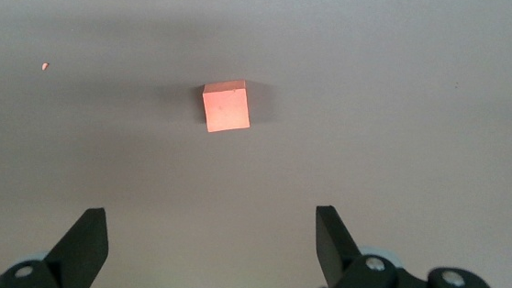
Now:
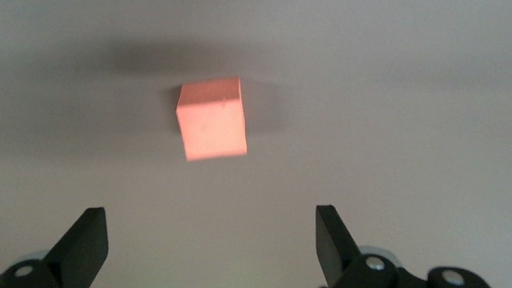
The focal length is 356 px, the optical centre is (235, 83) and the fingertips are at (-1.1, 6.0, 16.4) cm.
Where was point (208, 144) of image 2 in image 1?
[223, 120]
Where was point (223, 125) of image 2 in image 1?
[234, 106]
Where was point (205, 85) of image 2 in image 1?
[221, 83]
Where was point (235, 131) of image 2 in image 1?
[242, 111]
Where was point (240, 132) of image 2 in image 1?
[245, 112]
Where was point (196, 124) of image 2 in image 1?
[215, 105]
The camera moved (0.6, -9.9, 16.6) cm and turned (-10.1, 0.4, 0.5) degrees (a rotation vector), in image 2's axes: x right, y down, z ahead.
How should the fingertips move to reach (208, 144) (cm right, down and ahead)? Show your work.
Match in image 1: (223, 120)
Lens distortion: small
Corrected for the turn = (223, 120) rotated by (10.1, -0.4, -0.5) degrees = (221, 57)
Shift in y = 57 - 144 = -87 px
Pixels from centre = 57 - 83 = -26 px
Depth = (focal length × move down - pixels from centre × move ahead) / shift = (356 × (-9.9) - (-26) × 16.6) / (-87) = (-3524.4 - (-431.6)) / (-87) = -3092.8 / (-87) = 35.5 cm
Right of the camera = (x - centre x) × depth / focal length = (208 - 235) × 35.5 / 356 = -2.7 cm
Down from the camera = (y - centre y) × depth / focal length = (144 - 83) × 35.5 / 356 = 6.1 cm
Offset = (right, down, depth) - fingertips = (-2.7, 6.1, 35.5) - (-1.1, 6.0, 16.4) = (-1.6, 0.1, 19.1) cm
Between the fingers? no
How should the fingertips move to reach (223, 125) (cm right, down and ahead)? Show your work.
Match in image 1: (234, 106)
Lens distortion: small
Corrected for the turn = (234, 106) rotated by (10.1, -0.4, -0.5) degrees = (231, 43)
Shift in y = 43 - 125 = -82 px
Pixels from centre = 43 - 83 = -40 px
Depth = (focal length × move down - pixels from centre × move ahead) / shift = (356 × (-9.9) - (-40) × 16.6) / (-82) = (-3524.4 - (-664)) / (-82) = -2860.4 / (-82) = 34.9 cm
Right of the camera = (x - centre x) × depth / focal length = (223 - 235) × 34.9 / 356 = -1.2 cm
Down from the camera = (y - centre y) × depth / focal length = (125 - 83) × 34.9 / 356 = 4.1 cm
Offset = (right, down, depth) - fingertips = (-1.2, 4.1, 34.9) - (-1.1, 6.0, 16.4) = (-0.1, -1.9, 18.5) cm
Between the fingers? no
